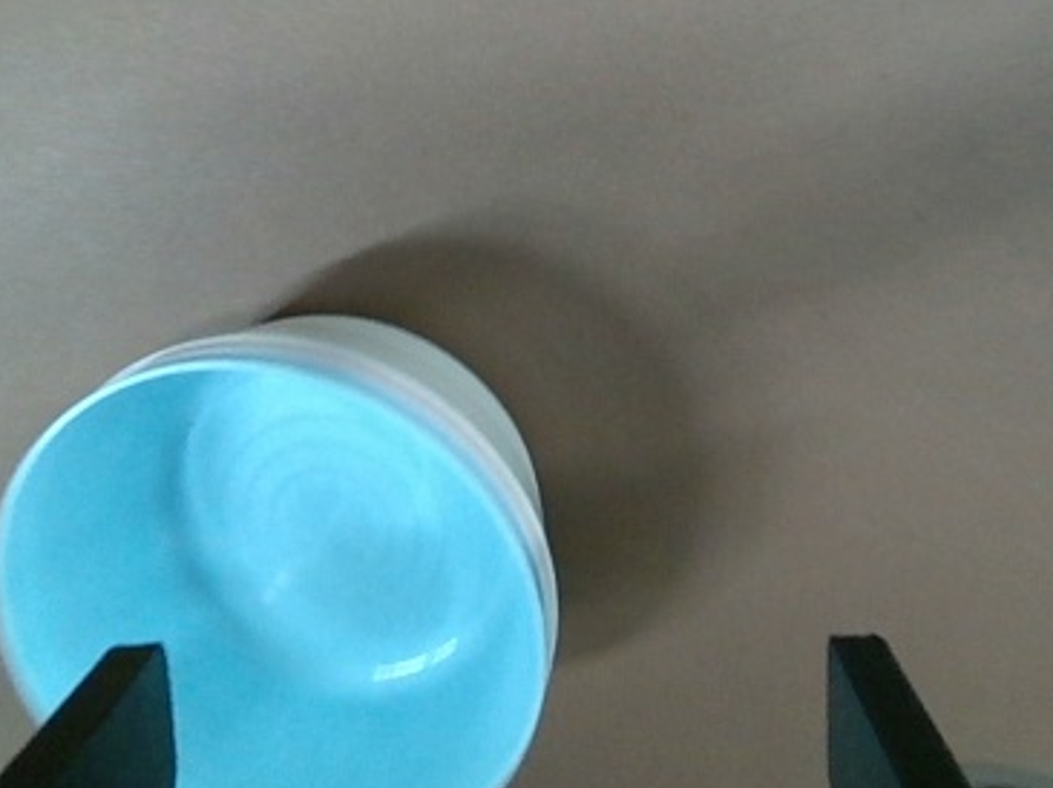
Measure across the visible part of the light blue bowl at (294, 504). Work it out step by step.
Real size ≈ 11.4 cm
Edges: (5, 658), (543, 550)
Apparent size = √((543 − 5)² + (658 − 550)²) = 549 px
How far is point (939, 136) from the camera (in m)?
0.240
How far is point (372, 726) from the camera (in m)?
0.262
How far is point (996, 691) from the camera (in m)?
0.276
